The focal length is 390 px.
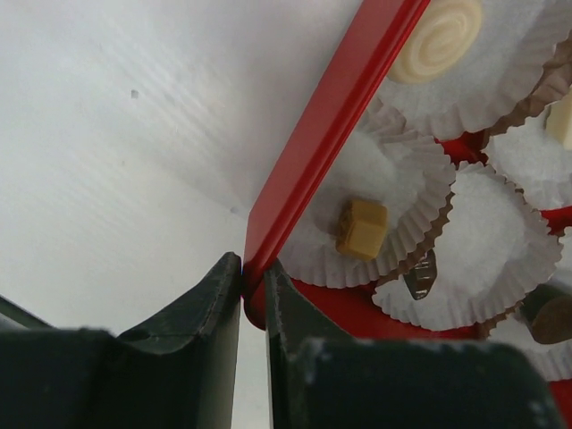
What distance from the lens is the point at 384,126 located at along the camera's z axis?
16.3 cm

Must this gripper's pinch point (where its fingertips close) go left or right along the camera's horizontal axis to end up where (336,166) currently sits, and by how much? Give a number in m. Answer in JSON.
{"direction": "right", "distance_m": 0.035}

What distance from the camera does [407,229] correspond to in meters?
0.177

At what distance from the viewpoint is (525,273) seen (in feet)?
0.601

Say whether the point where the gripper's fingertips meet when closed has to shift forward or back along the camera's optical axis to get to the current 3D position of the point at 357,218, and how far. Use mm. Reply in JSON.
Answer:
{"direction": "forward", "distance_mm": 25}

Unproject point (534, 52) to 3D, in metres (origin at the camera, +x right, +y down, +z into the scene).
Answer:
(0.092, -0.060, 0.147)

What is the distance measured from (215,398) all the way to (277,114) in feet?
0.423

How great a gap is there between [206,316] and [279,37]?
124 millimetres

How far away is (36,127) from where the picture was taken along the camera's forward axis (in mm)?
179

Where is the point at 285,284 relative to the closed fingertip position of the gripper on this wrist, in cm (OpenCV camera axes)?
(1.3, 0.1, -4.0)

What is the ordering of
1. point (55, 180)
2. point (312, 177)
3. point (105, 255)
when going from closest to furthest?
point (312, 177) < point (55, 180) < point (105, 255)

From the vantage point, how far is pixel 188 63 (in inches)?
6.55

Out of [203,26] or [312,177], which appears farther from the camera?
[203,26]

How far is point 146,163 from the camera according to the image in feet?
0.618

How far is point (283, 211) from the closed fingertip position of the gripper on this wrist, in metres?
0.037

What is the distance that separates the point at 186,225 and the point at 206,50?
89 millimetres

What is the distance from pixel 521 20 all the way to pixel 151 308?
0.232 metres

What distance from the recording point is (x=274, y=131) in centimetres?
18.1

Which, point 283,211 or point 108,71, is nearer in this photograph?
point 283,211

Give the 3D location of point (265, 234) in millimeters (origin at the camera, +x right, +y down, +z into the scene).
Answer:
(-7, 6, 124)

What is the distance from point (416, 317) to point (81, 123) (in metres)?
0.190

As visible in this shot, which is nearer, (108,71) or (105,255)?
(108,71)

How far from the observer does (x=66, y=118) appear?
6.97 inches

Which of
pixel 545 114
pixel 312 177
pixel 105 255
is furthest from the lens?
pixel 105 255

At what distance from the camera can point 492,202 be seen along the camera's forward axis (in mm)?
175

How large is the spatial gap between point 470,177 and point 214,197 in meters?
0.119

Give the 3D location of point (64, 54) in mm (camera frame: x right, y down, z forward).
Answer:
(-97, -70, 163)
